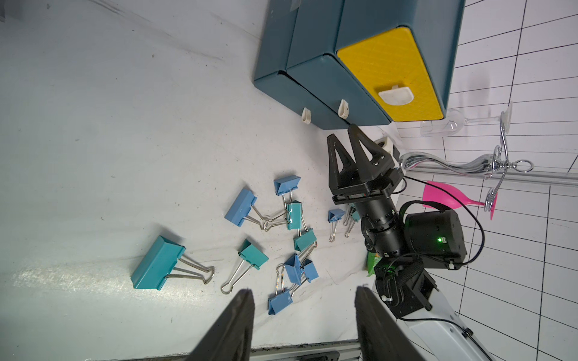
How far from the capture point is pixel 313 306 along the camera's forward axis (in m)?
0.504

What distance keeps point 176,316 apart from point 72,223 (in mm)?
163

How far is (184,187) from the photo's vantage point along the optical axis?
0.261m

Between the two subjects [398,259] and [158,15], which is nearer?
[158,15]

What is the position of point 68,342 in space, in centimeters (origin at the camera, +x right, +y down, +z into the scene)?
(-23.0, 15.0, 20.2)

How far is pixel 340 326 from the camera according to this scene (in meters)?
0.625

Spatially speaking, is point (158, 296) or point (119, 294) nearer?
point (119, 294)

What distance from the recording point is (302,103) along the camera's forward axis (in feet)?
1.082

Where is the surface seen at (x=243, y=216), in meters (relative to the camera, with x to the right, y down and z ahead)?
(-0.086, 0.051, 0.318)

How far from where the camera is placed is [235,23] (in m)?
0.284

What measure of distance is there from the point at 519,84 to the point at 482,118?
0.318ft

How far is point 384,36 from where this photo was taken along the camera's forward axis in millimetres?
173

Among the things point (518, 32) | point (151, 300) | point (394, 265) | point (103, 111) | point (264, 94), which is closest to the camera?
point (103, 111)

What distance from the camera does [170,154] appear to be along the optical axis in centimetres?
24.5

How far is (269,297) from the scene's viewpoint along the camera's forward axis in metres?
0.394

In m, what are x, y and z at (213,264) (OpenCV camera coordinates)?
(-0.127, 0.116, 0.303)

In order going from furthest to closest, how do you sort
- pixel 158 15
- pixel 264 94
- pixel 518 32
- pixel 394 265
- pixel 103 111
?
1. pixel 518 32
2. pixel 264 94
3. pixel 394 265
4. pixel 158 15
5. pixel 103 111

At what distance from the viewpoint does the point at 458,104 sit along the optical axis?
0.614m

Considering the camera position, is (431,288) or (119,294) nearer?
(119,294)

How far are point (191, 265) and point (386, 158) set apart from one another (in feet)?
1.027

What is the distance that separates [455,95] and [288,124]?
0.542 meters

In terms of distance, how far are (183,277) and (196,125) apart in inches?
7.49

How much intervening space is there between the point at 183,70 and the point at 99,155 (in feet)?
0.412
